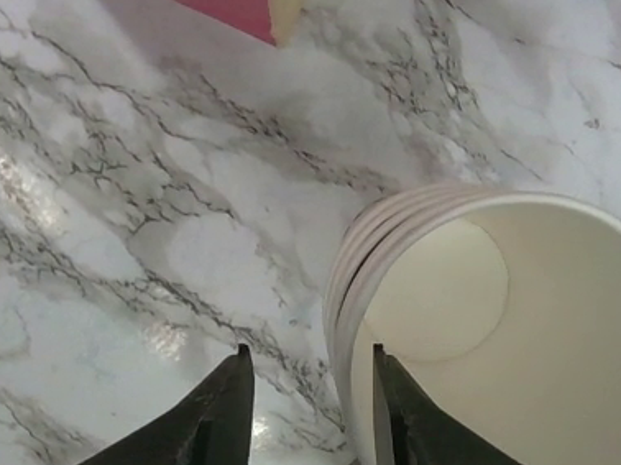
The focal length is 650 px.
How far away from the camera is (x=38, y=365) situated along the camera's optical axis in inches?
13.14

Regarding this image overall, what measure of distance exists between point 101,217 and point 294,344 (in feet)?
0.380

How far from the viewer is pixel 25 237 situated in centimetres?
32.4

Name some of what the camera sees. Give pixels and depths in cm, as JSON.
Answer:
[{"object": "top cup", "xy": [531, 329], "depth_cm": 22.6}]

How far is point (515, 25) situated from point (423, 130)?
6.6 cm

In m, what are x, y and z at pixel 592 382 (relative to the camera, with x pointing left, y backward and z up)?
(-0.083, -0.184, -0.044)

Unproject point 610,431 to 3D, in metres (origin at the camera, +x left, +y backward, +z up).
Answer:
(-0.083, -0.170, -0.055)

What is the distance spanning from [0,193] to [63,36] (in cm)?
8.1

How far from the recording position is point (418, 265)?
0.854 ft

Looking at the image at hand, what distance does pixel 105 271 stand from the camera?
32.7 centimetres

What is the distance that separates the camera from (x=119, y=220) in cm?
32.4

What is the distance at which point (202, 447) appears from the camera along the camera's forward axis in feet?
0.305

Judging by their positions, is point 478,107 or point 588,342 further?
point 478,107

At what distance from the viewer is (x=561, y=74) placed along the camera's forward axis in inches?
12.50

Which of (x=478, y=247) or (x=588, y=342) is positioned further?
(x=478, y=247)

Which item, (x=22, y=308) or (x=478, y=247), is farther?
(x=22, y=308)

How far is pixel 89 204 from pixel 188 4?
0.106 m

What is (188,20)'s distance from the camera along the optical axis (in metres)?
0.311
